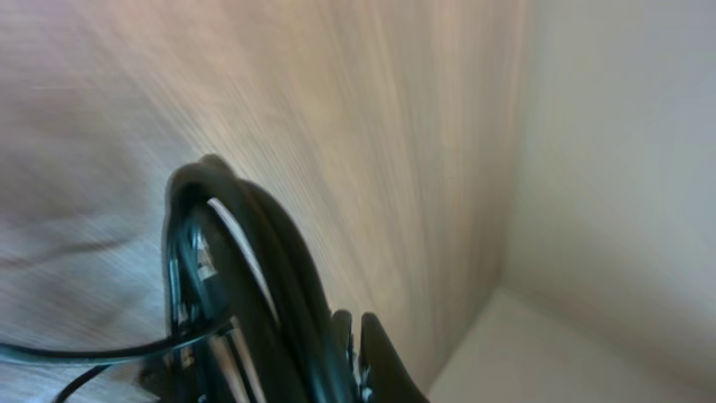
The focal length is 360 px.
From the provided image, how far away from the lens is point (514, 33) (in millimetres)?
387

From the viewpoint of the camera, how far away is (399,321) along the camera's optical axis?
495 millimetres

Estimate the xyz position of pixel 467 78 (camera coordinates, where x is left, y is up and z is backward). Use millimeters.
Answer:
(-106, 121, -354)

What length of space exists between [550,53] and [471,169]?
0.536ft

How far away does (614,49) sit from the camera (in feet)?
1.244

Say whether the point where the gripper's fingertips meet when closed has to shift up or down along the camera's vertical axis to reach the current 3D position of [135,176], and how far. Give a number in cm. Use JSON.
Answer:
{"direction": "up", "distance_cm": 4.6}

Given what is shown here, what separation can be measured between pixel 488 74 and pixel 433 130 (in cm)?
10.1

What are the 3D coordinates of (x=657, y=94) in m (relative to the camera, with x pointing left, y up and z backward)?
(-0.318, 0.115, -0.382)

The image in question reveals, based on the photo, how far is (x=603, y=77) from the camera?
1.331ft

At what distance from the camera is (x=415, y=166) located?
13.83 inches

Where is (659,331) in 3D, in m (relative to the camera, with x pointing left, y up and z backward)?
(-0.536, -0.230, -0.639)

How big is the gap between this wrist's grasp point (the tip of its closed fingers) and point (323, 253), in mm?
207

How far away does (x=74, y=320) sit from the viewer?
0.564 feet

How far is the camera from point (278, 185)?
0.759ft

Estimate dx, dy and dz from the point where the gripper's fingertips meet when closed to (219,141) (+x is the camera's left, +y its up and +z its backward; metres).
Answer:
(0.072, 0.066, -0.094)

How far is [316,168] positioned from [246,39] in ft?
0.317

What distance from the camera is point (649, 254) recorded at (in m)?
0.533

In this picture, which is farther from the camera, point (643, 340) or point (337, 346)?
point (643, 340)

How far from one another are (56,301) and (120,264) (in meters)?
0.028

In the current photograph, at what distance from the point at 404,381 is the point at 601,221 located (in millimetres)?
611

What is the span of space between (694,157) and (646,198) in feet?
0.281

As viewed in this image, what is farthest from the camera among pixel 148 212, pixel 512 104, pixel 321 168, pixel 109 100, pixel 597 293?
pixel 597 293

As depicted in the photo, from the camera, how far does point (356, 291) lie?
369 mm

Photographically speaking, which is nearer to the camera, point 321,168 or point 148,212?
point 148,212

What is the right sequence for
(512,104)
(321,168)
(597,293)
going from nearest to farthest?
(321,168) < (512,104) < (597,293)

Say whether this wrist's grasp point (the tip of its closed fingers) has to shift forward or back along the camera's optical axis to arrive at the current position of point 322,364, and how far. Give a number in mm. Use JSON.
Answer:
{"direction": "back", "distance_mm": 30}

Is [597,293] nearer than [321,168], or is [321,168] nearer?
[321,168]
